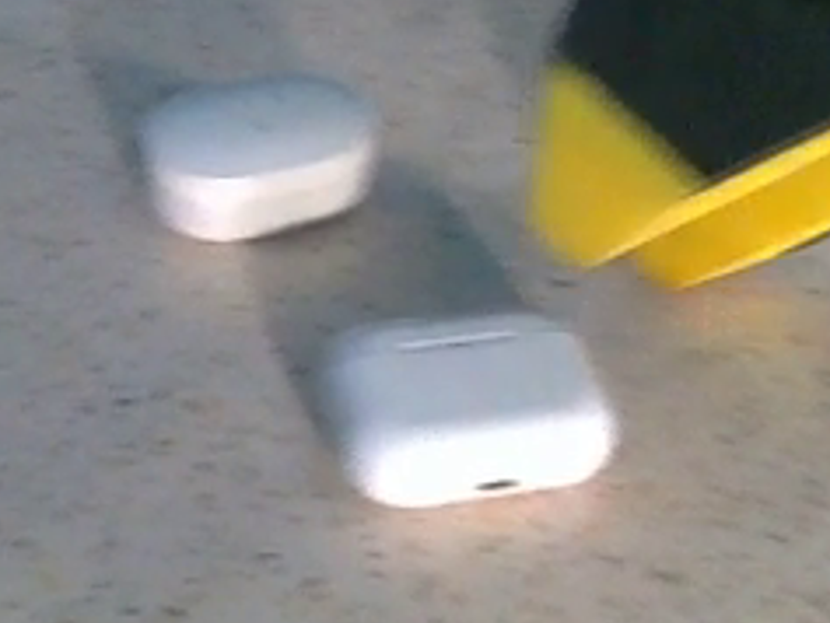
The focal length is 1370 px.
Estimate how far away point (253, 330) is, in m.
0.32
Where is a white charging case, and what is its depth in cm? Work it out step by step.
Location: (464, 407)
Edge pixels: (328, 421), (604, 400)
Span in pixels = √((604 - 328)² + (421 - 400)²) = 277 px
Physical span ≈ 5.7 cm
Depth = focal length · physical span / span in pixels = 1370 · 5.7 / 277 = 28.2 cm
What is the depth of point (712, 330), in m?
0.33
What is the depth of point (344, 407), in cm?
28.5
